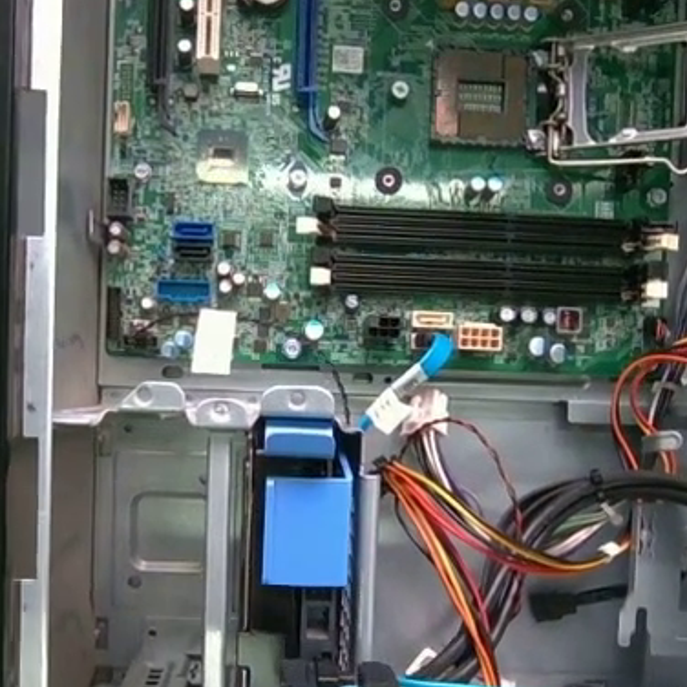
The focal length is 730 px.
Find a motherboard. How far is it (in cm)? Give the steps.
Location: (331, 169)
Endpoints: (108, 157), (669, 174)
Apparent span = sqrt((669 - 108)^2 + (174 - 157)^2) = 561 px
Actual span: about 24.3 cm
Depth = focal length * actual span / apparent span = 730 * 24.3 / 561 = 31.6 cm
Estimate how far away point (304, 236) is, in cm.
31.0
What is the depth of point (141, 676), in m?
0.301
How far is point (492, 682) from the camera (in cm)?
25.7
